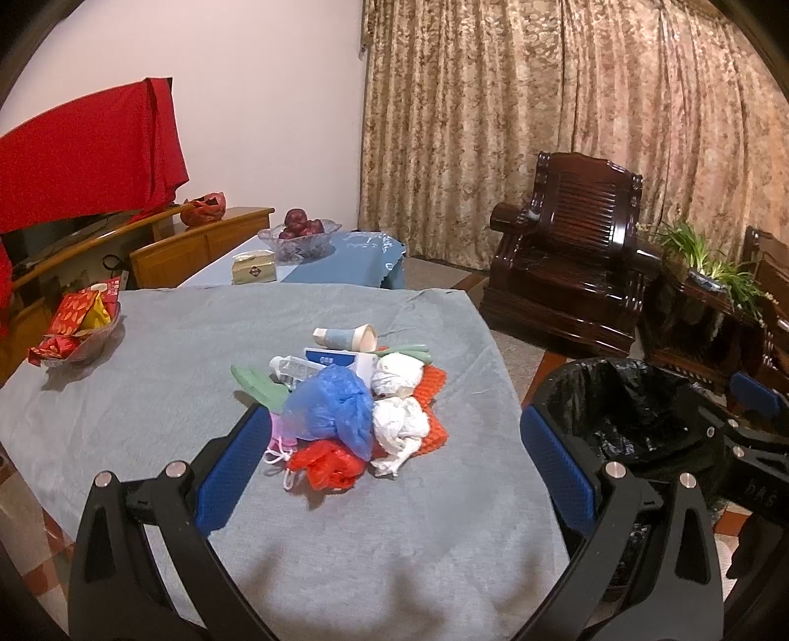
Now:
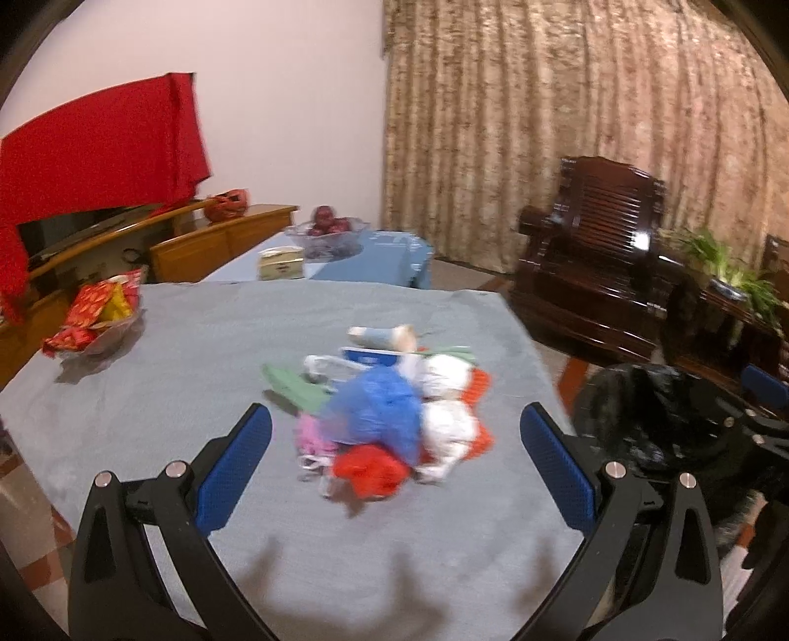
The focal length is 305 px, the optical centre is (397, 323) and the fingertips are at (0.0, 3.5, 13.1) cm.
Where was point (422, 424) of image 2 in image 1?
[374, 421]
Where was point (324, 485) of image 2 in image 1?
[285, 479]
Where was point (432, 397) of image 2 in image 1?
[384, 395]
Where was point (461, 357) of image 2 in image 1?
[415, 355]
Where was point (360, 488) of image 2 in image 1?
[318, 481]
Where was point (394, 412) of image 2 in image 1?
[346, 409]
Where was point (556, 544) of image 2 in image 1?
[511, 538]
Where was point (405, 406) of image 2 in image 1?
[357, 403]
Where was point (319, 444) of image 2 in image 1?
[281, 440]
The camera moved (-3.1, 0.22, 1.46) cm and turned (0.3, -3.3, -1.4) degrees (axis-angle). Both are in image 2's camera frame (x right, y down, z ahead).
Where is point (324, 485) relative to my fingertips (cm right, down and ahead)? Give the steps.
Same point in image 1: (285, 479)
Lens distortion: too large to triangulate
Depth ≈ 26.4 cm
Right of the camera ≈ -7.2 cm
Down from the camera ≈ 16.0 cm
From the fingertips = (right, down, depth) − fingertips = (-7.2, 16.0, 26.4) − (0.0, 3.5, 13.1) = (-7.2, 12.5, 13.3) cm
Between the fingers? no
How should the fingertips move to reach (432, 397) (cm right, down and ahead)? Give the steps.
Same point in image 1: (384, 395)
Lens distortion: small
Without the rotation = (384, 395) rotated by (-0.3, 3.3, 1.4) degrees = (400, 396)
Shift in x = 400 − 432 = -32 px
Pixels from centre = 400 − 397 = 3 px
Depth = (focal length × move right − pixels from centre × move ahead) / shift = (305 × (-3.1) − 3 × 1.46) / (-32) = (-945.5 − 4.38) / (-32) = -949.88 / (-32) = 29.7 cm
Right of the camera ≈ 3.5 cm
Down from the camera ≈ 7.4 cm
From the fingertips = (right, down, depth) − fingertips = (3.5, 7.4, 29.7) − (0.0, 3.5, 13.1) = (3.5, 3.9, 16.6) cm
Between the fingers? no
